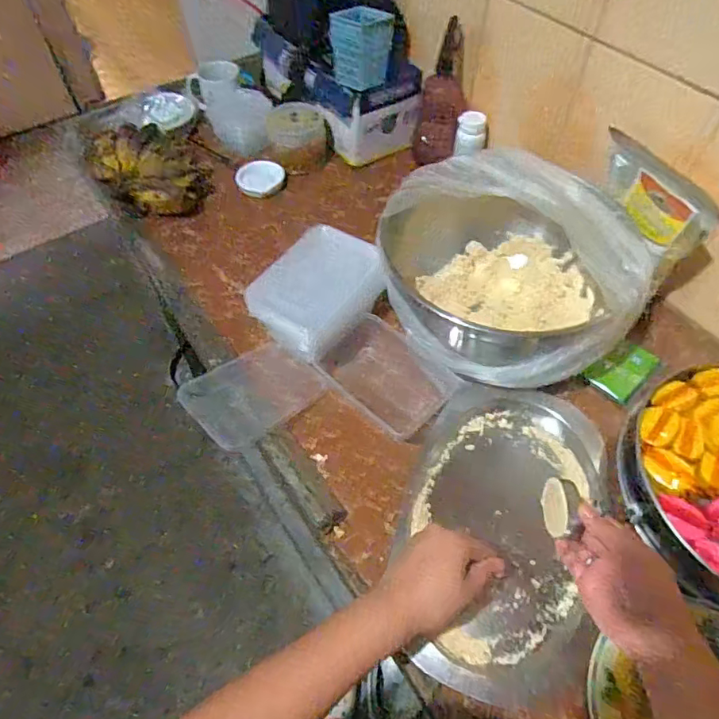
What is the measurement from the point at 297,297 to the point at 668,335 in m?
0.510

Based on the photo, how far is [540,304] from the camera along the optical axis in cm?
72.1

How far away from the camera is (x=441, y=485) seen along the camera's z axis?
613 millimetres

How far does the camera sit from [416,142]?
36.33 inches

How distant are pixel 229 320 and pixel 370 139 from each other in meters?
0.420

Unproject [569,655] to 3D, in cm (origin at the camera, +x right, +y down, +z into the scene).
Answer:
(20.5, 28.9, 50.3)

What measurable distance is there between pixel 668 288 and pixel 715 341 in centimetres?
9.2

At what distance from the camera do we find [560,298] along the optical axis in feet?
2.340

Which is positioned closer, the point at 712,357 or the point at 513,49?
the point at 712,357

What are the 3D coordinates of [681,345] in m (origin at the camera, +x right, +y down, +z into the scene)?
(0.438, -0.019, 0.702)

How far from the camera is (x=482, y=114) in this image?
848mm

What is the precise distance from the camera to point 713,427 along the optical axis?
567 millimetres

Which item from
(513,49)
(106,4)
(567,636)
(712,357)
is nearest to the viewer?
(567,636)

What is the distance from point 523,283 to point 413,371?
0.701 ft

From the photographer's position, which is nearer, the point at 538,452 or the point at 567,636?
the point at 567,636

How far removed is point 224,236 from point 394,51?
1.344 ft

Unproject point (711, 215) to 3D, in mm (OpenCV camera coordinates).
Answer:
(387, -159, 568)

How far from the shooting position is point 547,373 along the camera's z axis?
58.3 centimetres

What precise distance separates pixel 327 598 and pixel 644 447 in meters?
0.378

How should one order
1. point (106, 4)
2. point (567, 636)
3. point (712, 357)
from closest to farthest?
point (567, 636) < point (712, 357) < point (106, 4)

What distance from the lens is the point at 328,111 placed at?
0.960 meters

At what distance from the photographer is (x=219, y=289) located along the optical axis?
774mm

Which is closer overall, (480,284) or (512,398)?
(512,398)
